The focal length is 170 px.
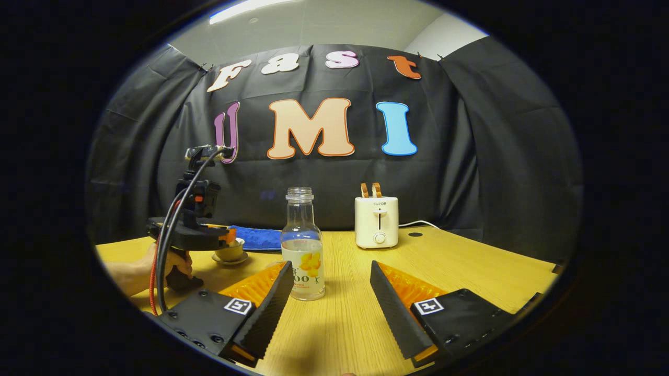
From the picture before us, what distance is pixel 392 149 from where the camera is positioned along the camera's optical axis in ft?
2.20

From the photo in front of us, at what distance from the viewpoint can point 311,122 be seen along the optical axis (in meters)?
0.67

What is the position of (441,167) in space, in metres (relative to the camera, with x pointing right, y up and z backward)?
(0.495, 0.129, -0.662)

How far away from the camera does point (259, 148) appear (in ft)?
2.27

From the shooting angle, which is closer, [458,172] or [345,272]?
[345,272]

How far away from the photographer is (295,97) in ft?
2.22

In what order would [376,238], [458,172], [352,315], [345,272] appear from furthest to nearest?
[458,172]
[376,238]
[345,272]
[352,315]

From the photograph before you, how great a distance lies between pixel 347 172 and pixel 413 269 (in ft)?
1.61

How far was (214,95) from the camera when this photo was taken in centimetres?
66.6

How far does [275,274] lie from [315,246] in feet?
0.33

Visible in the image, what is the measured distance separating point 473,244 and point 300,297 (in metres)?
0.50

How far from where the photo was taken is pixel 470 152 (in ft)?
2.05

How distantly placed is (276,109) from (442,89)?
0.95 m

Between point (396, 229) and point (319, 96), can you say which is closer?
point (396, 229)

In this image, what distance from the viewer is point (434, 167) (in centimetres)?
66.1

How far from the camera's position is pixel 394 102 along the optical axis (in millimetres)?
670

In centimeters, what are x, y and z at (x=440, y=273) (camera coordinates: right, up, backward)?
(21.3, -18.8, -25.3)

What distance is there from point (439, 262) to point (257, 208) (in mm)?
739

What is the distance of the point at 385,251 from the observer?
427mm

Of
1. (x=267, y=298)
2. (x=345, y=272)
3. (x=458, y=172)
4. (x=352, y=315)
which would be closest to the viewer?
(x=267, y=298)

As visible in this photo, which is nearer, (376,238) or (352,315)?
(352,315)

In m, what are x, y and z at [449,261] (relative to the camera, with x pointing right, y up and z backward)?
(0.269, -0.186, -0.297)

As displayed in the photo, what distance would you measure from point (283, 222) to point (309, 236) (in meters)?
0.55
